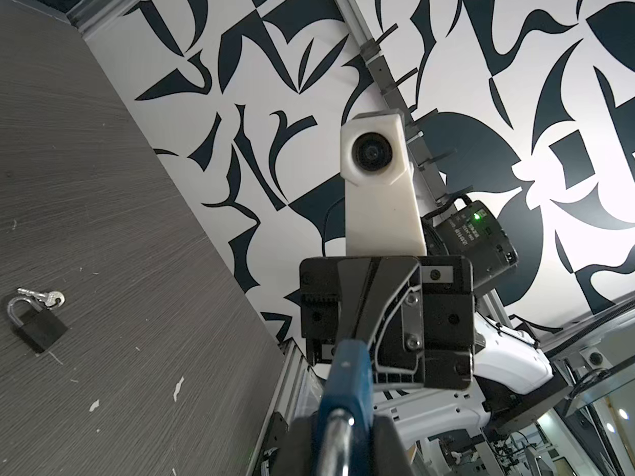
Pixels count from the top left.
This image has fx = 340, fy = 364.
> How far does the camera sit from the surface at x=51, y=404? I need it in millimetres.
321 mm.
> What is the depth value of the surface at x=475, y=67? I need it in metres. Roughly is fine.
0.64 m.
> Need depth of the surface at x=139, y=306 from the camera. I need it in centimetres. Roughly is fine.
I'd estimate 46 cm.
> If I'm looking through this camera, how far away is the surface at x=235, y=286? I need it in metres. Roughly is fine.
It's about 0.71 m away.
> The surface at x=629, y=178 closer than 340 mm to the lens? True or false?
False
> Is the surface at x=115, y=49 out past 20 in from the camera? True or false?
True
